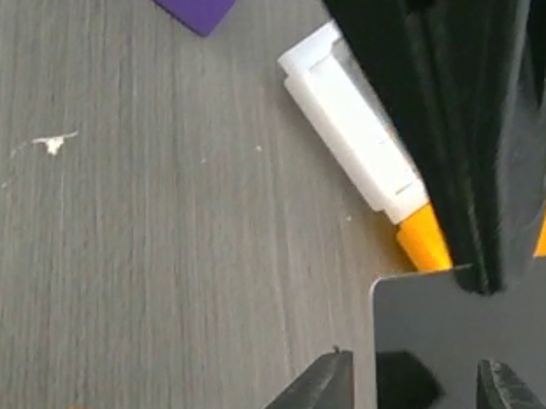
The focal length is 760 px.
Quick one: depth of pixel 481,241? Tell me briefly.
The distance from the camera to pixel 481,241 is 0.151 metres.

I'd like the distance from the camera to pixel 299,332. Tell me briefly.
The camera is separated from pixel 299,332 by 0.403 metres.

what depth is pixel 464,32 at
Tell me briefly.
The depth at pixel 464,32 is 0.140 metres.

Work out how far pixel 258,65 is from the camera's viewpoint. Tell me briefly.
The distance between the lens and pixel 258,65 is 0.492 metres.

Between pixel 543,336 and pixel 273,351, which is further from where the shot was taken? Answer in a sentence.
In this photo, of pixel 273,351 and pixel 543,336, the more distant one is pixel 273,351.

